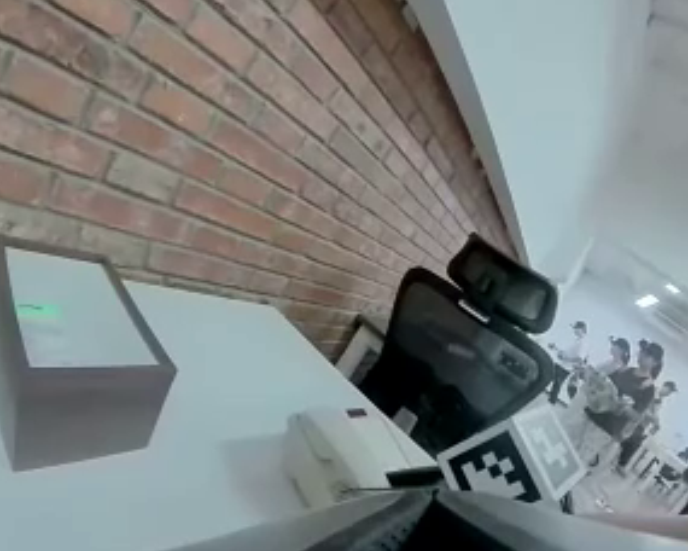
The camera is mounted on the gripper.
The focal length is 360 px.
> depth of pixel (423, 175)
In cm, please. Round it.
108 cm
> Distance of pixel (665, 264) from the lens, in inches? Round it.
90 in
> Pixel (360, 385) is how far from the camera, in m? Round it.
1.25 m
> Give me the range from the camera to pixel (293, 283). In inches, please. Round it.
37 in
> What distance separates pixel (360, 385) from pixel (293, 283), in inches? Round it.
20 in
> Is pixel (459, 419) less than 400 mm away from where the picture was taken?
no
